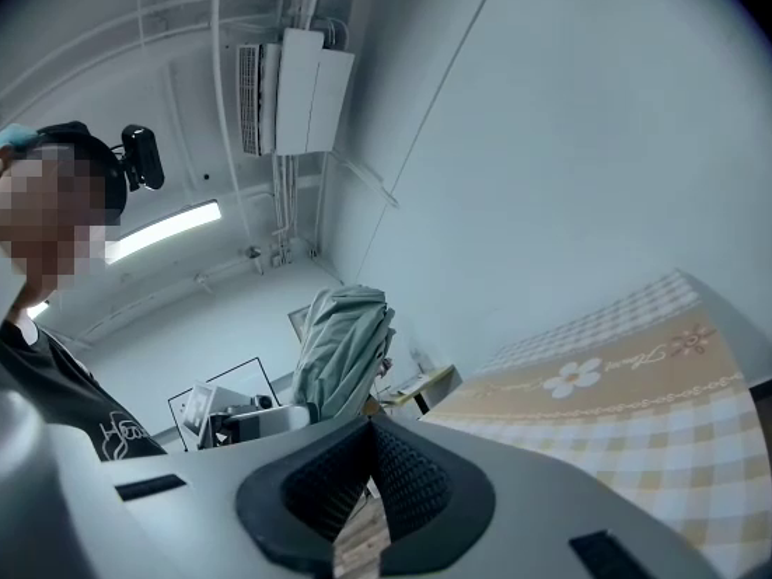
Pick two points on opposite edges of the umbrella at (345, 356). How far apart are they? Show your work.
Actual size ≈ 7.4 cm
Endpoints: (299, 346), (380, 364)
Apparent size = √((380 − 299)² + (364 − 346)²) = 83 px
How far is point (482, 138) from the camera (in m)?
0.774
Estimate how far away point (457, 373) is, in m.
1.597
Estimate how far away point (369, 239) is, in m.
1.805
